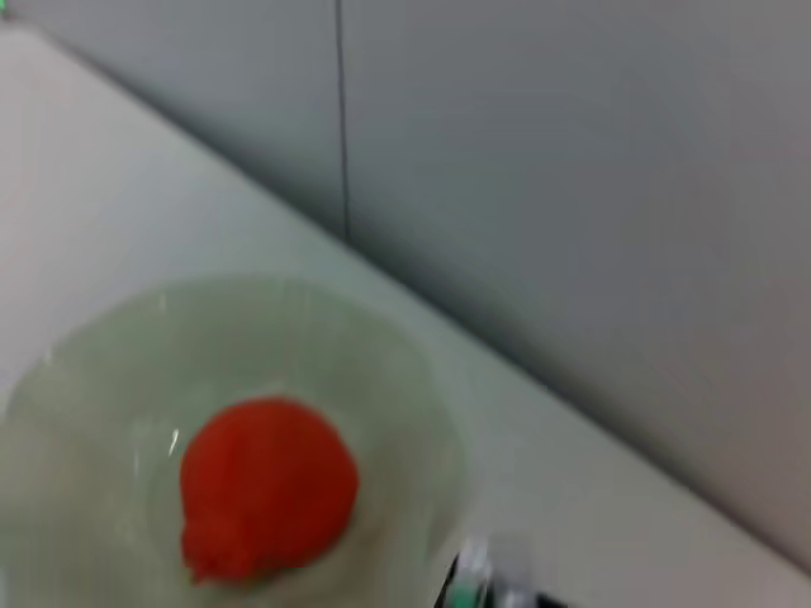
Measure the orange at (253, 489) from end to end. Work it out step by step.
Physical span ~ 8.1 cm
Endpoints: (182, 491), (358, 487)
Span in the image = sqrt((358 - 182)**2 + (491 - 487)**2) = 176 px
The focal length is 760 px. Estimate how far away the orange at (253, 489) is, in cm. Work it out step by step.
Distance from the camera = focal length * physical span / span in the image = 760 * 8.1 / 176 = 35.0 cm
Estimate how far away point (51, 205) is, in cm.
54.4
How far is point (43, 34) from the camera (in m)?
0.69
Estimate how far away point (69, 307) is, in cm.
48.3
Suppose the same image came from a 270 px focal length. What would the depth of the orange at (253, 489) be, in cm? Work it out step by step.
Distance from the camera = focal length * physical span / span in the image = 270 * 8.1 / 176 = 12.4 cm
